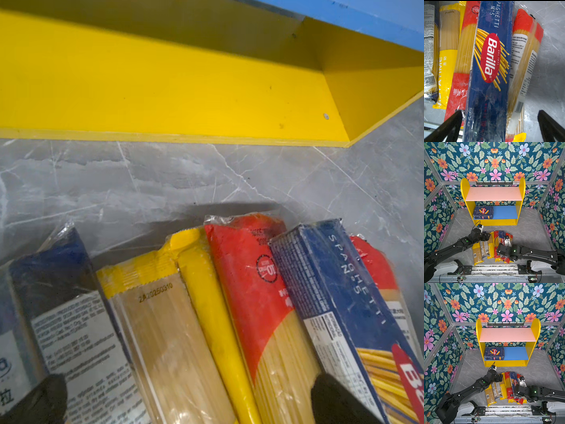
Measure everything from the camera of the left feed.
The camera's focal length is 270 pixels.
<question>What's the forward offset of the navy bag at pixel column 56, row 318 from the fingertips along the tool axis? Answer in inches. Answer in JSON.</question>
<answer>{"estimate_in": 2.1}</answer>
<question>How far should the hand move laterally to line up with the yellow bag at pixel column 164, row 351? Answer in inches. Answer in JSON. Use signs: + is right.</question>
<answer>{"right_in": -0.7}</answer>
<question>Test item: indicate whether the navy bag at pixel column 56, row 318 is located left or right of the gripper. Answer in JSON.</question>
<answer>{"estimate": "left"}</answer>
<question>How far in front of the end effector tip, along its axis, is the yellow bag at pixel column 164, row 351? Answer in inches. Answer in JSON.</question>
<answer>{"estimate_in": 2.6}</answer>
